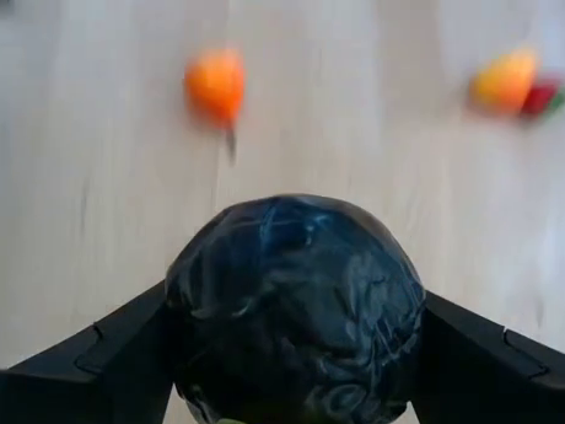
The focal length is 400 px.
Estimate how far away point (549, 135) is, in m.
0.252
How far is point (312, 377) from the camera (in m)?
0.068
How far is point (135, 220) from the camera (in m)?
0.201
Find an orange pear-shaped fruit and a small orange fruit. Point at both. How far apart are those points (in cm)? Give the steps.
Orange pear-shaped fruit: pixel (501, 85), depth ≈ 23.0 cm
Small orange fruit: pixel (214, 81), depth ≈ 19.8 cm
Gap across the image ≈ 16.6 cm
Depth gap = 23.0 - 19.8 = 3.2 cm
Total distance = sqrt(gap across the image^2 + depth gap^2) = sqrt(16.6^2 + 3.2^2) = 16.9 cm
